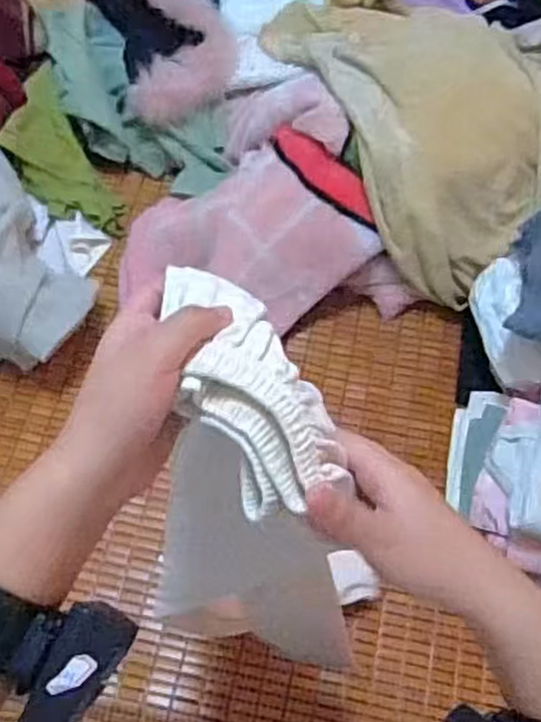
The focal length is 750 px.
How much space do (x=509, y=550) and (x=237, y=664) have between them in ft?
1.14

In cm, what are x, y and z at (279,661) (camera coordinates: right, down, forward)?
(1.0, 35.8, 84.5)

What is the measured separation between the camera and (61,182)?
1202 millimetres

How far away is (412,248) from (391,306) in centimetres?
11.5

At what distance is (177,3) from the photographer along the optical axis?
1268 mm

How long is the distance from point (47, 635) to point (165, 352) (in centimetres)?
14.8

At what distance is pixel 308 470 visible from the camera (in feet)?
1.18

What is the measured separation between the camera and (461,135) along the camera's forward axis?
109.0 cm

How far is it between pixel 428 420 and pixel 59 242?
62.3 cm

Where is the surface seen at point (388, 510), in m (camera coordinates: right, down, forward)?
(0.059, 0.078, 0.375)

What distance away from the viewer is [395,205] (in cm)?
106.2

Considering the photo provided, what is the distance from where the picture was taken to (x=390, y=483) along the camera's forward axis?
37.9cm

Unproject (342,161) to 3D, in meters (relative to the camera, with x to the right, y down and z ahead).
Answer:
(0.099, -0.268, 1.092)

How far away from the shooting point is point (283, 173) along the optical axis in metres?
1.09

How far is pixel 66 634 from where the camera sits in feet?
1.14

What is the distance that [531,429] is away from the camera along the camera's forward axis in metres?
0.93

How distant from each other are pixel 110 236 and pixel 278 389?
91.1 cm
